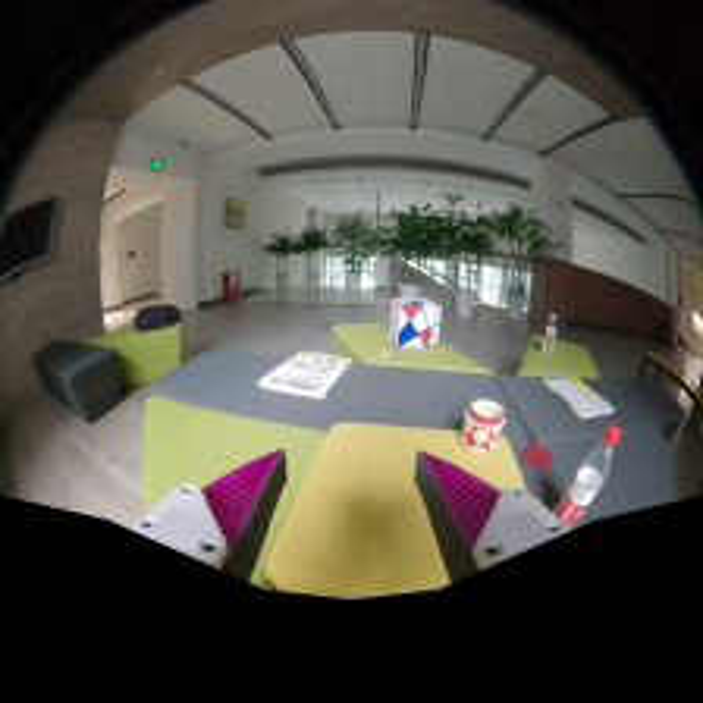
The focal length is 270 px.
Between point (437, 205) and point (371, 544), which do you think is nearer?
point (371, 544)

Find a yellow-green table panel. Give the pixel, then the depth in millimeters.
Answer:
[346,488], 464 millimeters

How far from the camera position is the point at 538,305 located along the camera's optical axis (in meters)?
3.971

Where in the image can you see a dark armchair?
(76,375)

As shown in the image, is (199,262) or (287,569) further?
(199,262)

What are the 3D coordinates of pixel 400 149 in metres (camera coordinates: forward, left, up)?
(3.982, -0.888, 3.711)

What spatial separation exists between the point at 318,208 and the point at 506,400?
8.189 meters

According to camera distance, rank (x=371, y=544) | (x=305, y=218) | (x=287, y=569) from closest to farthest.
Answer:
(x=287, y=569), (x=371, y=544), (x=305, y=218)

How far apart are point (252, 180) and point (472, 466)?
6830 mm

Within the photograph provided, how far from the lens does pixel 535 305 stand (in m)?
4.075

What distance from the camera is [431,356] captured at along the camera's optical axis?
47.95 inches

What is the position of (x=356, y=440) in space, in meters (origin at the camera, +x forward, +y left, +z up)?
(0.593, -0.010, -0.202)

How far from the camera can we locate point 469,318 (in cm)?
394.1

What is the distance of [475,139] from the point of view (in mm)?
3076

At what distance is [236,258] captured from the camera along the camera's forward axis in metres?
5.358

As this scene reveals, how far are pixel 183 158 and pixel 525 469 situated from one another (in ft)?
18.007

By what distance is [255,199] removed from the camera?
5511 mm

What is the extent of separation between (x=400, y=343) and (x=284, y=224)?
23.254 ft

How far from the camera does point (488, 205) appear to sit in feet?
19.241

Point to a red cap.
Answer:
[613,434]
